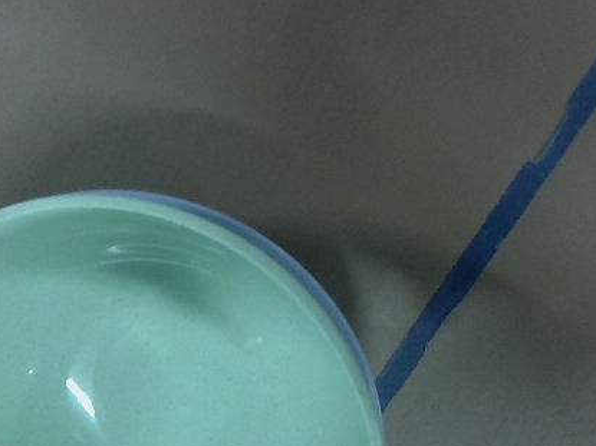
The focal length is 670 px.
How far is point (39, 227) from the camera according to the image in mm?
180

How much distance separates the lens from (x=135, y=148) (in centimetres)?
24.9

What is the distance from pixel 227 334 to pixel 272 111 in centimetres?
8.3

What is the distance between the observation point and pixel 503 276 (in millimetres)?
246

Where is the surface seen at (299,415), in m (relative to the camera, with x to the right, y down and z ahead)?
(0.001, 0.068, 0.230)

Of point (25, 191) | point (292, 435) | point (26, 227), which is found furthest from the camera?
point (25, 191)

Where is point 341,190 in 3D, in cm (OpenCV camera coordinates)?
(1.6, -1.2, 24.7)

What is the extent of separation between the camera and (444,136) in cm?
24.3

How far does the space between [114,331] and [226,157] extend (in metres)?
0.077

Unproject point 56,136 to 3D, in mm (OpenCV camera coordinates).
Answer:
(-90, -32, 250)

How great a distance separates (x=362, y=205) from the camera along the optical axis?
0.247 metres

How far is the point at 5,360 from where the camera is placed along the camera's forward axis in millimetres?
221

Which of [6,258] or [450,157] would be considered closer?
[6,258]

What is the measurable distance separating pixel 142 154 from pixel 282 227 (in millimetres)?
58

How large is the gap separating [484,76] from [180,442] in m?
0.174

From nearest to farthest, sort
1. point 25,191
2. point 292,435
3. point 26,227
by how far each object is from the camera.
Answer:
point 26,227, point 292,435, point 25,191

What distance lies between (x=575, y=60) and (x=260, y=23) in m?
0.111

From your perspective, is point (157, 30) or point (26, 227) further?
point (157, 30)

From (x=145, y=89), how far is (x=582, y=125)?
0.514 feet

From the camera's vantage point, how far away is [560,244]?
0.244 meters

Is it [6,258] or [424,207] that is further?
[424,207]

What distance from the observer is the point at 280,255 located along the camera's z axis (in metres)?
0.176

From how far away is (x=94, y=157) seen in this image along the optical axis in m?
0.250
